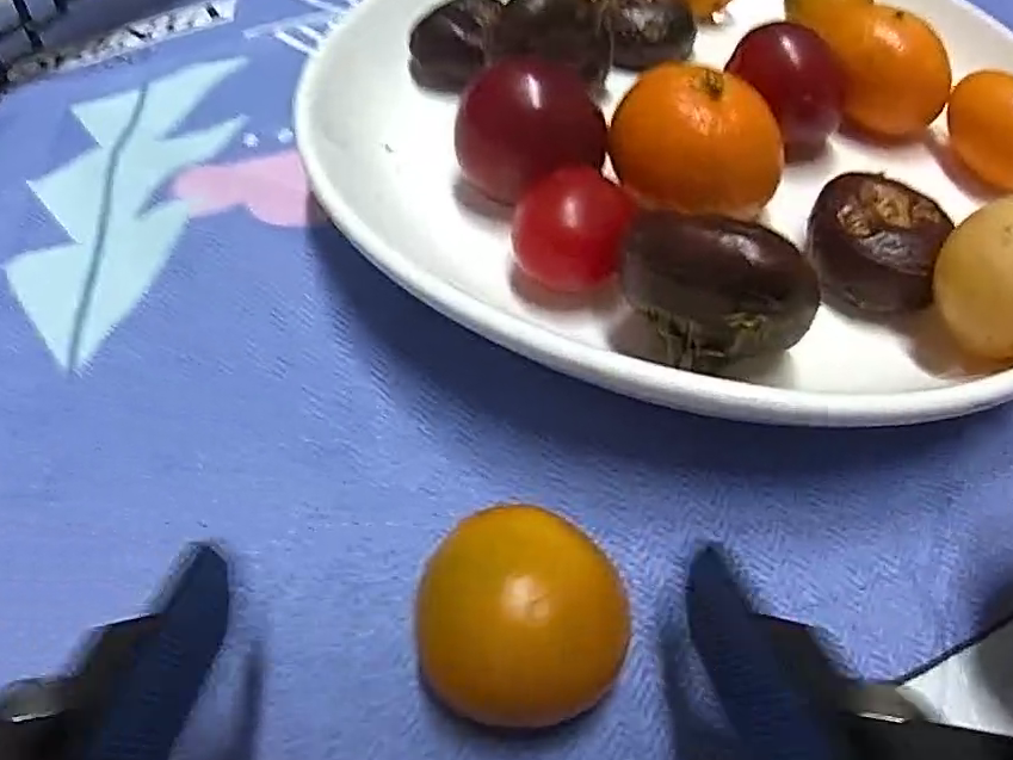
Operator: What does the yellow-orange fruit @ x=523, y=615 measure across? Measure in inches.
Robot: Approximately 1.4 in
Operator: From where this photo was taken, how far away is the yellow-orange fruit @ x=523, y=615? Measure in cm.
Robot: Approximately 10.6 cm
